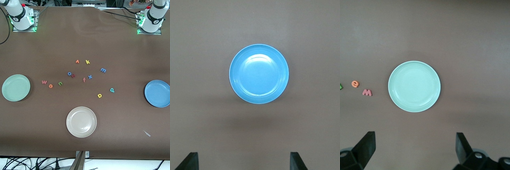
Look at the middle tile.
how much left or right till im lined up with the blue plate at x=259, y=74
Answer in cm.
I'd say 2.7cm to the right.
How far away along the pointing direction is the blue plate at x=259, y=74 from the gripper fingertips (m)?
About 0.378m.
